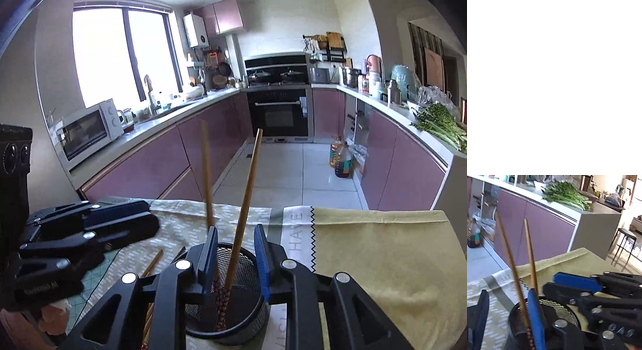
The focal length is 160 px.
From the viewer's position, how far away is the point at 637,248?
4.20 meters

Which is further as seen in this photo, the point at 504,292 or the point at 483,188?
the point at 483,188

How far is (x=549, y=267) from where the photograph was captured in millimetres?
423

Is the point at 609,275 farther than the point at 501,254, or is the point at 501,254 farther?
the point at 501,254

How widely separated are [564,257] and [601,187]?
5349mm

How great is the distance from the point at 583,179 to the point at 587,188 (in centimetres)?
8.3

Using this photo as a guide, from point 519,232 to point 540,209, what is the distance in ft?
0.94

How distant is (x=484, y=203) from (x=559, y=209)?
1079 millimetres

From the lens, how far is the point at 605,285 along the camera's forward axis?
0.18 metres

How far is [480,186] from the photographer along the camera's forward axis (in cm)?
146.7

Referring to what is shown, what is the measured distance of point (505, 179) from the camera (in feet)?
4.12

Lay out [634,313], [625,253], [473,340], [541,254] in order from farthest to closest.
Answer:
1. [625,253]
2. [541,254]
3. [634,313]
4. [473,340]

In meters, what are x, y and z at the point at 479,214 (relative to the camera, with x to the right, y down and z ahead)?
(-0.833, -0.553, 1.620)

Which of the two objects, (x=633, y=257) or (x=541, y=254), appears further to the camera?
(x=633, y=257)

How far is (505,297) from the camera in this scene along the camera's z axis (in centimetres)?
30.5

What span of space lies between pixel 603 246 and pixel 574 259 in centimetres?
70.3

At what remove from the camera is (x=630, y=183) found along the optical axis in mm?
5640

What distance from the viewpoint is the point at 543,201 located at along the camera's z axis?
857 mm

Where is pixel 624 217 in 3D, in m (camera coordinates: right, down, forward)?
(2.512, -1.441, 5.047)

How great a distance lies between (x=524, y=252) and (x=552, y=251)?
29.3 centimetres

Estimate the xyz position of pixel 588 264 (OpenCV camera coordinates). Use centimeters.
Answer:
(10.9, 0.8, 50.5)

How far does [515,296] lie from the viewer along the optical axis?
0.32 m

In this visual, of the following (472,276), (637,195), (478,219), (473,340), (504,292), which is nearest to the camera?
(473,340)
